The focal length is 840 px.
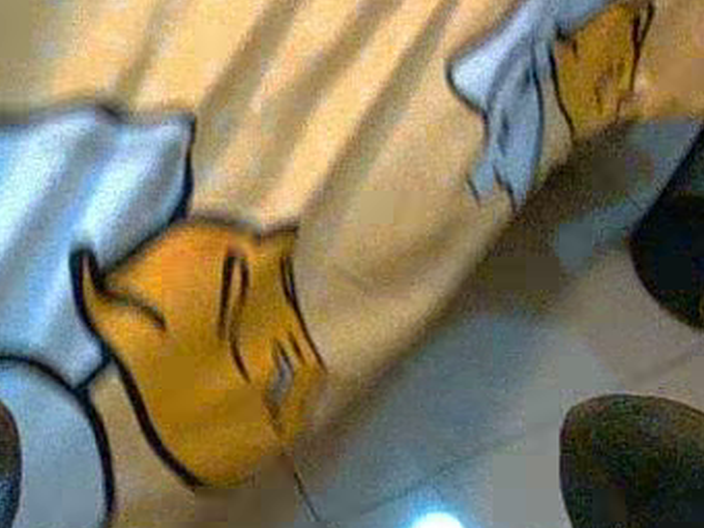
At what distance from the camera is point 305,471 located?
730 millimetres

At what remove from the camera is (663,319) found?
90.3 centimetres

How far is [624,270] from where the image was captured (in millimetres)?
924

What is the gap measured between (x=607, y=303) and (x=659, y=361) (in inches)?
2.98

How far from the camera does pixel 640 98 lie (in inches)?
32.24

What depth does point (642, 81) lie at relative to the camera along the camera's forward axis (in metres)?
0.802

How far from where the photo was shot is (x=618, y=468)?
95mm

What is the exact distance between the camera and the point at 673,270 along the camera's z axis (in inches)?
36.17

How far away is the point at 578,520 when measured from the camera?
10.4 cm

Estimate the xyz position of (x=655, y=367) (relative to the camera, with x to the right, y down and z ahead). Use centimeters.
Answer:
(29.6, 10.5, 87.6)

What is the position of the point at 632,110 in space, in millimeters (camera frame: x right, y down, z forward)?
(251, -137, 830)

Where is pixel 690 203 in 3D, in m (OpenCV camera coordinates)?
(0.343, -0.058, 0.934)

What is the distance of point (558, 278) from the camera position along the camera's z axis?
90.9 cm
